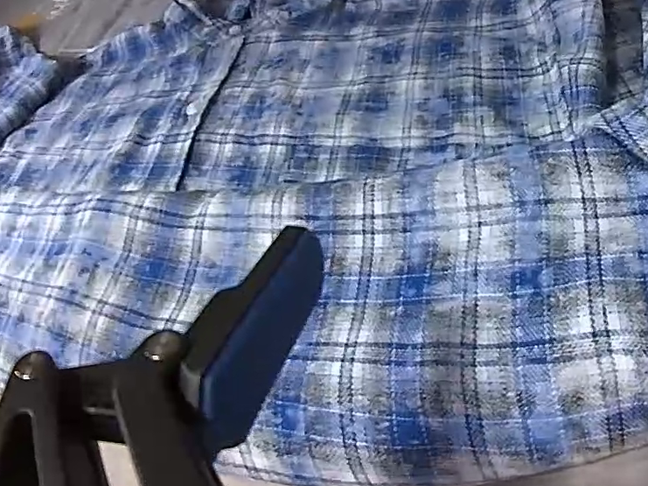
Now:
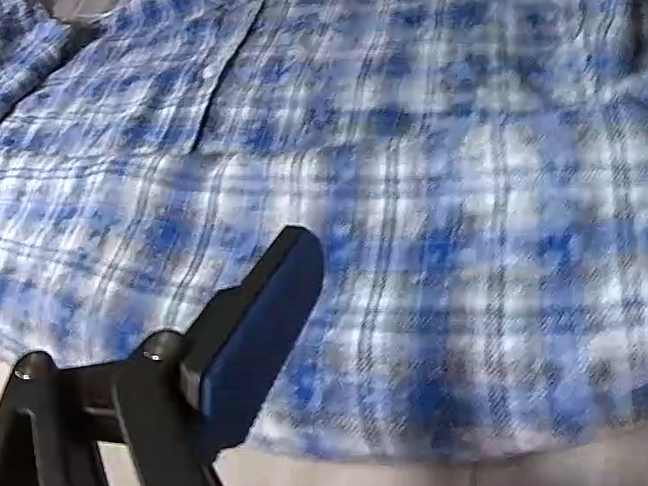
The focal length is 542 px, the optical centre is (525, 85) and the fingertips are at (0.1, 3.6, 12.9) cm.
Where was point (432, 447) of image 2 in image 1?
[413, 474]
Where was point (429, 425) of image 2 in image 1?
[409, 453]
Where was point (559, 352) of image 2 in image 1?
[532, 382]
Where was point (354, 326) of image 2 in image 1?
[335, 358]
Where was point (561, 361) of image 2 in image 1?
[534, 390]
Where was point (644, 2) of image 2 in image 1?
[618, 31]
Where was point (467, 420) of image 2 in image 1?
[446, 448]
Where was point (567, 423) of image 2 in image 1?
[542, 450]
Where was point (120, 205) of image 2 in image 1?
[108, 242]
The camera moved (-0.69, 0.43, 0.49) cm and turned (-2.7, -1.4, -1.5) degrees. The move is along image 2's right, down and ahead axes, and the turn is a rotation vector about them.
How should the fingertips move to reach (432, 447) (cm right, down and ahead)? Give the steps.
Same point in image 1: (413, 474)
Lens distortion: too large to triangulate
Estimated depth ≈ 14.6 cm
Right of the camera ≈ -3.0 cm
Down from the camera ≈ 11.8 cm
From the fingertips = (right, down, depth) - fingertips = (-3.0, 11.8, 14.6) - (0.1, 3.6, 12.9) = (-3.1, 8.2, 1.7) cm
Between the fingers? no
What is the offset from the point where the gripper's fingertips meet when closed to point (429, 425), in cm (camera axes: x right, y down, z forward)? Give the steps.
Same point in image 1: (409, 453)
Lens distortion: too large to triangulate
Estimated depth ≈ 14.8 cm
Right of the camera ≈ -3.1 cm
Down from the camera ≈ 11.0 cm
From the fingertips = (right, down, depth) - fingertips = (-3.1, 11.0, 14.8) - (0.1, 3.6, 12.9) = (-3.2, 7.4, 1.9) cm
Between the fingers? no
